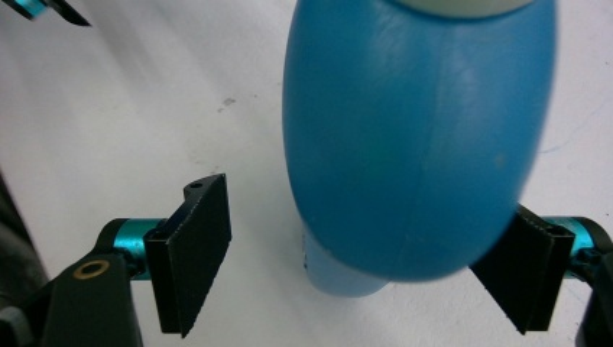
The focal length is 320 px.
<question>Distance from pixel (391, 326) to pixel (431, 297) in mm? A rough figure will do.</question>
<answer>Measured point to point, pixel (431, 297) and pixel (391, 326) are 31 mm apart.</answer>
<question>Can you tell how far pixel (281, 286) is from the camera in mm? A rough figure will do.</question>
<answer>The camera depth at pixel (281, 286) is 197 mm.</answer>
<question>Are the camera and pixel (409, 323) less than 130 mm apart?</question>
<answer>nope</answer>
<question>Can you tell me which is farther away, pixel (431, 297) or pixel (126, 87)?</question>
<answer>Of pixel (431, 297) and pixel (126, 87), the one sitting further away is pixel (126, 87).</answer>
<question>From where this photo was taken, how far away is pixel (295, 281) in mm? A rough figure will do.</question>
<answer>Pixel (295, 281) sits 198 mm from the camera.</answer>
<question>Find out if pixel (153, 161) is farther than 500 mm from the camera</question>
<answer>nope</answer>
